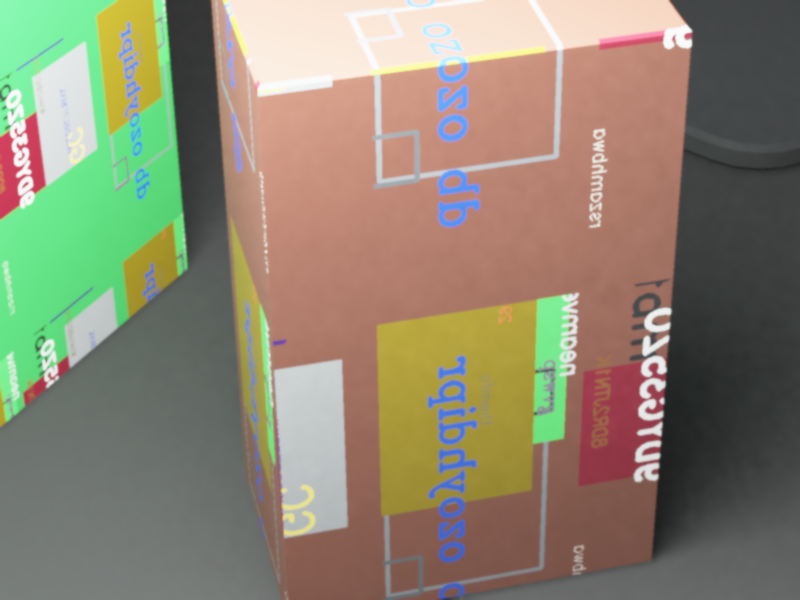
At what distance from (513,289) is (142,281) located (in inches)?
7.25

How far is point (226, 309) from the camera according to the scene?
2.149ft

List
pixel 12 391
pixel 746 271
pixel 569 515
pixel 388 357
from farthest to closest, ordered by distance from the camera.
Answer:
pixel 746 271 > pixel 12 391 > pixel 569 515 > pixel 388 357

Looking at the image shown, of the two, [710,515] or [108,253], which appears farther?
[108,253]

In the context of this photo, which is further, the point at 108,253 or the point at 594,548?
the point at 108,253

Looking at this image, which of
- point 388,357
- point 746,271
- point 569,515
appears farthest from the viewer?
point 746,271

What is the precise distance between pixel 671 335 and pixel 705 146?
9.7cm

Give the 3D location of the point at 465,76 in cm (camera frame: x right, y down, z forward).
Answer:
(1.4, -4.8, 46.2)

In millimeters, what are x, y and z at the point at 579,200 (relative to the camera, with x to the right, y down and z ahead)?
(41, -23, 489)

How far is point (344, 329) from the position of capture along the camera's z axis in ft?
1.620

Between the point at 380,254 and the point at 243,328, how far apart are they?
71 mm

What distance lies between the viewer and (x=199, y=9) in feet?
2.654

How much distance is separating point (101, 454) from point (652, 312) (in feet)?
0.565

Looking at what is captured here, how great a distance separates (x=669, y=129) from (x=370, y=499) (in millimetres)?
118

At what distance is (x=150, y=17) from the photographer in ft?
2.010

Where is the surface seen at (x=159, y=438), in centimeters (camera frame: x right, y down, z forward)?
(-6.8, 3.9, 60.6)

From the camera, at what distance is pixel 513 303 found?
1.645ft

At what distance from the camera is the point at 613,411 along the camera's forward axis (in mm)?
529

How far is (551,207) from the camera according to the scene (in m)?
0.488

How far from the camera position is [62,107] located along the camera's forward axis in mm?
589

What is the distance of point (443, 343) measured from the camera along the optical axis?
1.651ft

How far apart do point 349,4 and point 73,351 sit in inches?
7.48

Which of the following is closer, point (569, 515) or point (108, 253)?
point (569, 515)
